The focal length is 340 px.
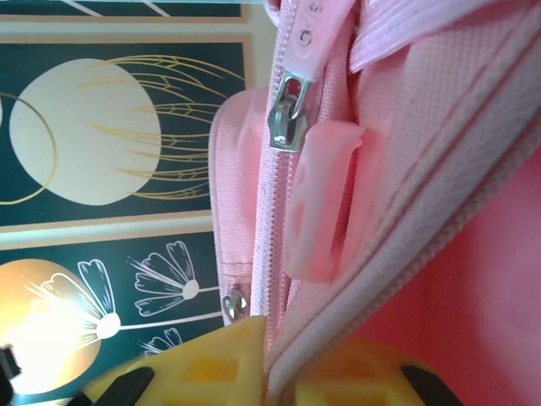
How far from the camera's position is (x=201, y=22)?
0.61 m

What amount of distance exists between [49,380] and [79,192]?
0.37 metres

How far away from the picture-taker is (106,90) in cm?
59.9

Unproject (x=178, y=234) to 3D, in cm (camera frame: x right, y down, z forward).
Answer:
(-17.7, 6.0, 65.2)

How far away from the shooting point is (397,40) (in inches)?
2.75

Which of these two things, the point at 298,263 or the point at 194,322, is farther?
the point at 194,322

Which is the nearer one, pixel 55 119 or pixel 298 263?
pixel 298 263

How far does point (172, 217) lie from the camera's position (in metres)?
0.65

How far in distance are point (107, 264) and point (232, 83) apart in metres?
0.41

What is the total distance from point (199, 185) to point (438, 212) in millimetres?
615

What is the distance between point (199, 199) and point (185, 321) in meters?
0.25

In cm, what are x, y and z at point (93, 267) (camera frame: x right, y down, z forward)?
(-33.2, 12.0, 63.0)

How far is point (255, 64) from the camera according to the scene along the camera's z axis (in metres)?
0.63

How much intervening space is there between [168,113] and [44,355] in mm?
513

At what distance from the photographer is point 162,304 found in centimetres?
66.3

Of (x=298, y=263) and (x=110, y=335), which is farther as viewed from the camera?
(x=110, y=335)

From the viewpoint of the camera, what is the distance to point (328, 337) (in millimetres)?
61

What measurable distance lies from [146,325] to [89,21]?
56.2cm

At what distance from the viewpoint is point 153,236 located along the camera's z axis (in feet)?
2.11

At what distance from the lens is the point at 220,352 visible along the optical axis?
0.231 feet

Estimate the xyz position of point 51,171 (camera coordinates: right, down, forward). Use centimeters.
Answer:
(-39.1, -5.6, 59.9)
